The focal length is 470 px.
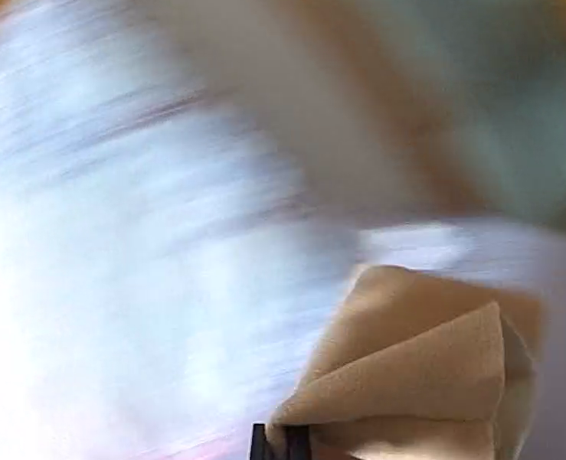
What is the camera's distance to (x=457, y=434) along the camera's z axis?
0.11 m

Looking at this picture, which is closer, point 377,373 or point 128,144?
point 377,373

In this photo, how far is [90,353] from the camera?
311mm

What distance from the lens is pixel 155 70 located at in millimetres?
312

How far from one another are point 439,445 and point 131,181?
0.855 feet

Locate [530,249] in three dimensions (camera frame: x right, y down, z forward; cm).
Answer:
(20.7, 0.9, 35.8)

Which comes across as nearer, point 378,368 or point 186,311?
point 378,368

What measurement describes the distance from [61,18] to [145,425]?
1.072 feet

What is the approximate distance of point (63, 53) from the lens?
0.30m

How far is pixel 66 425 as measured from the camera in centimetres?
31.3

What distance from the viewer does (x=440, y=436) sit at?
107 millimetres

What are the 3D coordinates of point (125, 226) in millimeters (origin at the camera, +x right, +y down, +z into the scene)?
(-106, -5, 307)

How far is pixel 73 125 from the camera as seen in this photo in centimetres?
29.8

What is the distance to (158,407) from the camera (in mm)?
334

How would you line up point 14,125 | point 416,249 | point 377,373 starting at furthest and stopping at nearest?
point 416,249 → point 14,125 → point 377,373

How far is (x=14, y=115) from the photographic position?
0.30m

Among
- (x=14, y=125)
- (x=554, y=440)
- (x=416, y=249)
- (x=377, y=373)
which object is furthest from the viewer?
(x=416, y=249)

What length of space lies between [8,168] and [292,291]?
229 millimetres

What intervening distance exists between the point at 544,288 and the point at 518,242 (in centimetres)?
6.6

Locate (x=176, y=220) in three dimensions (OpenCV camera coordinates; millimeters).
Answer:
(-72, -8, 316)

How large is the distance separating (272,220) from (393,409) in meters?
0.23

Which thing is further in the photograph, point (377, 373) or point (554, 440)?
point (554, 440)

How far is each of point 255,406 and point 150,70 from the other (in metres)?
0.27
